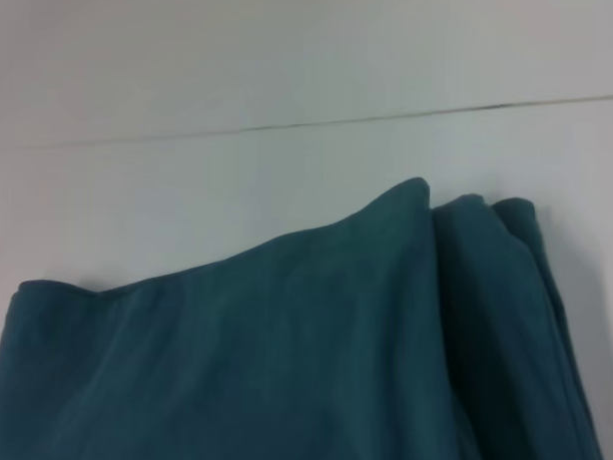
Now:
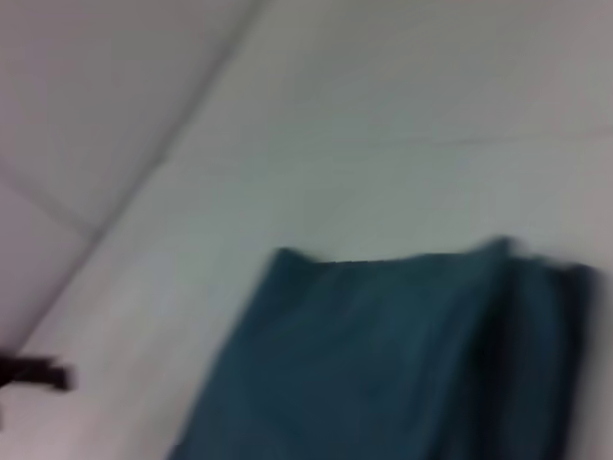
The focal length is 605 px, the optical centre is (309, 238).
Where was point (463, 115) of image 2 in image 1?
[216, 91]
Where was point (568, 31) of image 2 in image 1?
out of view
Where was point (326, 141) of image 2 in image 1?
[22, 132]
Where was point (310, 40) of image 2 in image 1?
out of view
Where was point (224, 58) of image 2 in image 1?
out of view
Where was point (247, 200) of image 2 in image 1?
out of view
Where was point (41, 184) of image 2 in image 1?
out of view
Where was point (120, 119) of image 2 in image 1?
out of view
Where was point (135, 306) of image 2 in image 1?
out of view
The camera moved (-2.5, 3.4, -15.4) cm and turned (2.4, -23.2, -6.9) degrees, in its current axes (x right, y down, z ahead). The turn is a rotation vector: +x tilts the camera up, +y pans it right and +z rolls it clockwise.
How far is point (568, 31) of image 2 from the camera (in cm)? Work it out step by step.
Match in image 1: out of view, so can't triangulate
Depth ≈ 52.7 cm
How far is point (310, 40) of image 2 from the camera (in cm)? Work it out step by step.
Match in image 1: out of view, so can't triangulate
Depth ≈ 87.9 cm
